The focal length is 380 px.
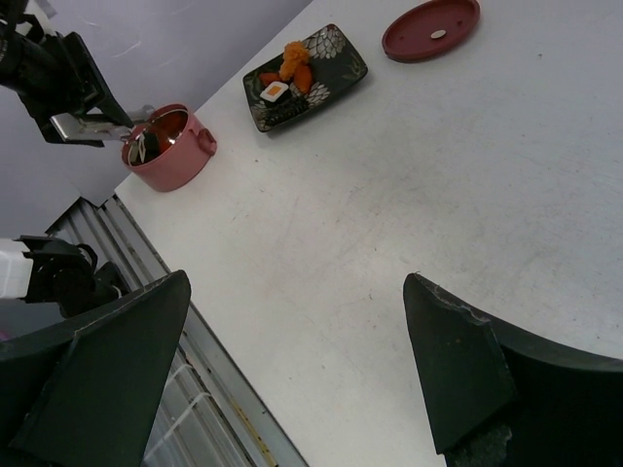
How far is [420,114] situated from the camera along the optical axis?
0.51m

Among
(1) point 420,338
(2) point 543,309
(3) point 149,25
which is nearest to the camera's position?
(1) point 420,338

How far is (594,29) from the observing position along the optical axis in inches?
18.22

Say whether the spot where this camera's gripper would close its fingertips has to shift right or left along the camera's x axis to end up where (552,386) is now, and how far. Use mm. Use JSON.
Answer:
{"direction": "right", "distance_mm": 45}

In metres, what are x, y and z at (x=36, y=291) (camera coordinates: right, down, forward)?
(-0.316, 0.060, 0.433)

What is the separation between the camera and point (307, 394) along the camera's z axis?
38.0 cm

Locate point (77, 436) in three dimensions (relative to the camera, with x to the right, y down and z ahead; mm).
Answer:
(-49, 42, 79)

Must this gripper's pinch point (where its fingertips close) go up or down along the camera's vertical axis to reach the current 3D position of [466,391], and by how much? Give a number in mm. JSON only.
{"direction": "down", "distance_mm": 21}

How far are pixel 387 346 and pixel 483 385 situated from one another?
11.75 inches

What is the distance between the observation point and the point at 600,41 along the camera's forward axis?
0.45m

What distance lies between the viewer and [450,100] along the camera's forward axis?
19.66 inches

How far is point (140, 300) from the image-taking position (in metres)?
0.11

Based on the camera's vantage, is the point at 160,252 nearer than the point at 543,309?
No

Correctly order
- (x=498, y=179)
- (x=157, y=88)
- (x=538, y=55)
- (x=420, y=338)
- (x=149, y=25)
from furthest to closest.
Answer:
(x=157, y=88), (x=149, y=25), (x=538, y=55), (x=498, y=179), (x=420, y=338)

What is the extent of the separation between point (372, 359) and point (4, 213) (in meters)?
0.71

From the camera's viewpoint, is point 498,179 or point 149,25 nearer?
point 498,179

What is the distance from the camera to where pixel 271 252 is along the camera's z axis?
49.4cm

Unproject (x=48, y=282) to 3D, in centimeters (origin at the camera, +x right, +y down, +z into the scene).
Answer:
(-30.6, 5.0, 43.8)

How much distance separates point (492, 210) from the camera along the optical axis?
399 mm

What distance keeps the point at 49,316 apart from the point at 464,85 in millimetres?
747

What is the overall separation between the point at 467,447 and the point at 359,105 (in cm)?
53.9

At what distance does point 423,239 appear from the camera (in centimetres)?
41.4

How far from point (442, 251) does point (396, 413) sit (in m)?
0.17

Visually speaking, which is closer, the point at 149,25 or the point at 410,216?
the point at 410,216

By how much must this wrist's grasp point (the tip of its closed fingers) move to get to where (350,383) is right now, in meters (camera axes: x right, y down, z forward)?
(0.044, 0.123, 0.219)

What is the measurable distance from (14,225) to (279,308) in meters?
0.58

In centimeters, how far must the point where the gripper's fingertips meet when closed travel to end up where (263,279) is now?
33.3
